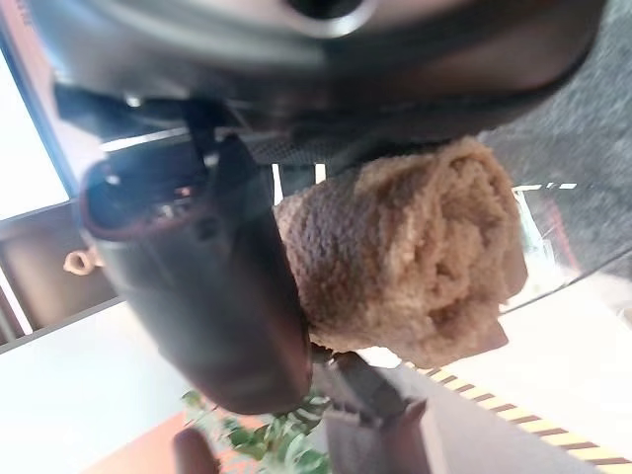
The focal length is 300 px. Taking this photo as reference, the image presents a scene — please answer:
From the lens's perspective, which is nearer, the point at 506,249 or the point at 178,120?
the point at 178,120

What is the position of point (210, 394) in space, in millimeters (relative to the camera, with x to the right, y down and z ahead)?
(-26, 37, 76)

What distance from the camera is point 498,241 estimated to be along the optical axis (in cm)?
7.6

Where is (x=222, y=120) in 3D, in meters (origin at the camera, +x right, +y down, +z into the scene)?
(-0.017, -0.023, 0.055)

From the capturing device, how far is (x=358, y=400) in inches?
6.33

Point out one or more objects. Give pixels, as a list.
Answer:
- roll (414, 252)

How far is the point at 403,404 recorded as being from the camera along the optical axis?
0.160m

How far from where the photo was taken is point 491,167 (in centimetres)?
7.4

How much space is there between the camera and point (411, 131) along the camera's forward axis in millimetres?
61

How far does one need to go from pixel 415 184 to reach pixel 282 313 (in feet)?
0.140

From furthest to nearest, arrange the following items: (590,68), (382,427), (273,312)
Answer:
(590,68) > (382,427) > (273,312)

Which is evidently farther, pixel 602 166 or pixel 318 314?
pixel 602 166

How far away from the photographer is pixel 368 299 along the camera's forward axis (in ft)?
0.243

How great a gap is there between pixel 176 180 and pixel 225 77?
1.9 cm

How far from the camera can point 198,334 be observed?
0.201 ft

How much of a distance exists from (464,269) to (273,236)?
1.86 inches

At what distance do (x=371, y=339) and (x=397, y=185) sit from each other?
0.041 meters

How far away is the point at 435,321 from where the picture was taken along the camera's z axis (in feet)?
0.241
